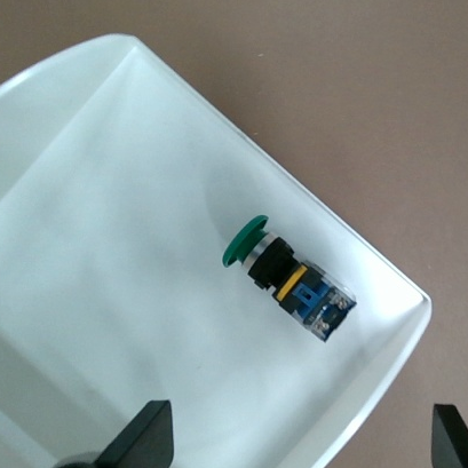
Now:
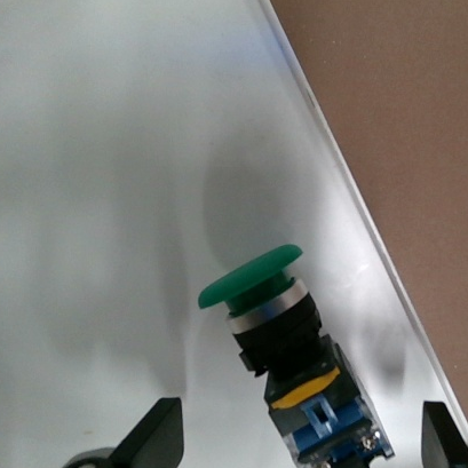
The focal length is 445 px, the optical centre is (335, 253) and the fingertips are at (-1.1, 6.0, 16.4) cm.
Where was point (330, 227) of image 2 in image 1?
[282, 200]
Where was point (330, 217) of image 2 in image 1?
[281, 195]
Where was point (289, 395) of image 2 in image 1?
[282, 289]
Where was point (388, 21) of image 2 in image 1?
[288, 64]
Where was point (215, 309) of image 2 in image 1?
[234, 265]
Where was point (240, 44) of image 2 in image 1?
[195, 123]
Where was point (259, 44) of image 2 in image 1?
[205, 119]
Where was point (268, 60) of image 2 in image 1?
[213, 125]
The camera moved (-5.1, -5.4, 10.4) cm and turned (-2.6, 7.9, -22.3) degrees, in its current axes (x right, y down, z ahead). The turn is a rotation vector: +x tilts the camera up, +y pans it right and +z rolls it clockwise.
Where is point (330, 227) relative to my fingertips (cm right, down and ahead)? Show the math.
Match in image 1: (282, 200)
Lens distortion: small
With the camera's turn undone = (282, 200) rotated by (2.6, -7.9, 22.3) degrees = (248, 150)
Disparity in x = 248 − 330 = -82 px
Pixels from centre = 248 − 335 = -87 px
Depth = (focal length × move right − pixels from centre × move ahead) / disparity = (445 × (-5.1) − (-87) × 10.4) / (-82) = (-2269.5 − (-904.8)) / (-82) = -1364.7 / (-82) = 16.6 cm
Right of the camera = (x − centre x) × depth / focal length = (330 − 335) × 16.6 / 445 = -0.2 cm
Down from the camera = (y − centre y) × depth / focal length = (227 − 253) × 16.6 / 445 = -1.0 cm
From the fingertips = (right, down, depth) − fingertips = (-0.2, -1.0, 16.6) − (-1.1, 6.0, 16.4) = (0.9, -7.0, 0.2) cm
Between the fingers? no
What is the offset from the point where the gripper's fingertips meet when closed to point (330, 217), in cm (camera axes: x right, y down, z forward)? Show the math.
Match in image 1: (281, 195)
Lens distortion: small
With the camera's turn undone = (281, 195) rotated by (2.6, -7.9, 22.3) degrees = (249, 144)
Disparity in x = 249 − 330 = -81 px
Pixels from centre = 249 − 335 = -86 px
Depth = (focal length × move right − pixels from centre × move ahead) / disparity = (445 × (-5.1) − (-86) × 10.4) / (-81) = (-2269.5 − (-894.4)) / (-81) = -1375.1 / (-81) = 17.0 cm
Right of the camera = (x − centre x) × depth / focal length = (330 − 335) × 17.0 / 445 = -0.2 cm
Down from the camera = (y − centre y) × depth / focal length = (217 − 253) × 17.0 / 445 = -1.4 cm
From the fingertips = (right, down, depth) − fingertips = (-0.2, -1.4, 17.0) − (-1.1, 6.0, 16.4) = (0.9, -7.4, 0.6) cm
Between the fingers? no
